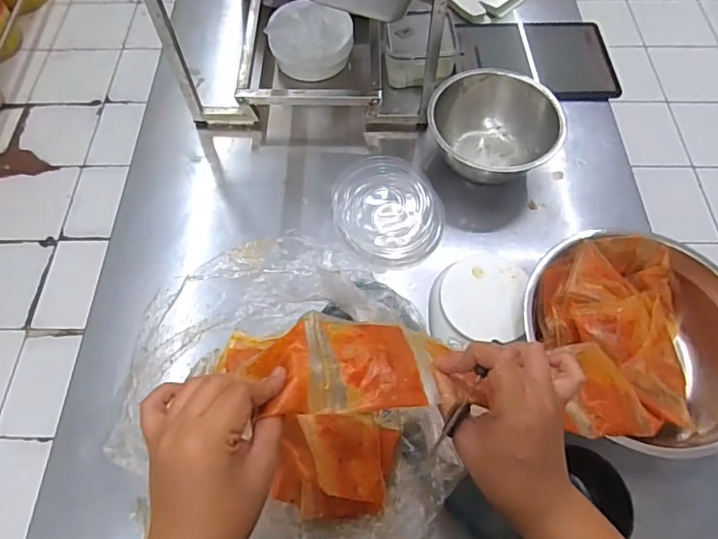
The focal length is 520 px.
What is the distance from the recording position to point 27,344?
1.496m

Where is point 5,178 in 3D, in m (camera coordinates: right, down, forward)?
(-1.267, -0.328, 1.819)

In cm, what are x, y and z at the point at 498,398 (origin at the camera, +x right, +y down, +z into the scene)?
(9.1, 8.4, 34.6)

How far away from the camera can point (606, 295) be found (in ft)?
1.758

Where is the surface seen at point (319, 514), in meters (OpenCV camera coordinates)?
(-0.035, 0.215, 0.469)

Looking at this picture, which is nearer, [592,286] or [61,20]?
[592,286]

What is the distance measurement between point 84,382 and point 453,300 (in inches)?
16.96

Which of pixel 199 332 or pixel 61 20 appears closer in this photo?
pixel 199 332

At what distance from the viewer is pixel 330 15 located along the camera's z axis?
2.511ft

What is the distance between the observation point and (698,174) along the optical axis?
177.7 centimetres

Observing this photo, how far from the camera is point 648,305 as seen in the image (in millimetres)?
558

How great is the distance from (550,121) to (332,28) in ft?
1.165

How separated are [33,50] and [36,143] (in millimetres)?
601

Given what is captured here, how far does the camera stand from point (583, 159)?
747 millimetres

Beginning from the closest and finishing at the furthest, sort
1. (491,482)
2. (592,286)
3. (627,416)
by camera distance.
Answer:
(491,482) < (627,416) < (592,286)

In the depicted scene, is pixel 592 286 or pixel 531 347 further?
pixel 592 286

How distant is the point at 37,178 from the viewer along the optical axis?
1797 mm

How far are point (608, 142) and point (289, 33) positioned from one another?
487 mm

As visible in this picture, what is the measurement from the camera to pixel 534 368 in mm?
372

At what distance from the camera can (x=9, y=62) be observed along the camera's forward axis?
2.097m

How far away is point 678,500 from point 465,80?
54.8 centimetres

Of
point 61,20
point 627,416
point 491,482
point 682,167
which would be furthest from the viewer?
point 61,20

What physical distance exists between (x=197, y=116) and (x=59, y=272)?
120.6cm
